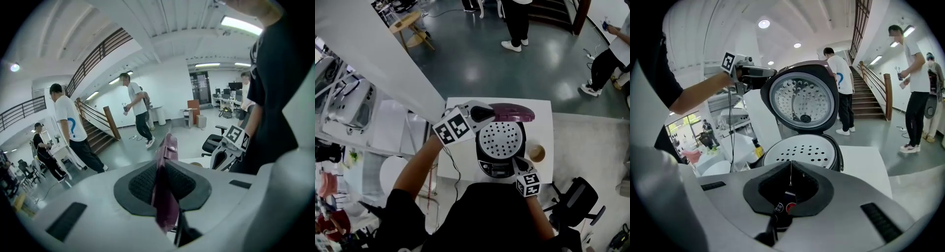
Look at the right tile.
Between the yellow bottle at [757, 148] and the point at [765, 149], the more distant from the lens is the point at [765, 149].
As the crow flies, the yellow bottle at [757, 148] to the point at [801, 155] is 28 centimeters.
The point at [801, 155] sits 27 centimeters from the camera.
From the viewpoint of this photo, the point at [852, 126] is 143 centimeters away.
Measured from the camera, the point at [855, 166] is 28 centimeters away.
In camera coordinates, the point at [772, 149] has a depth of 28 centimeters.
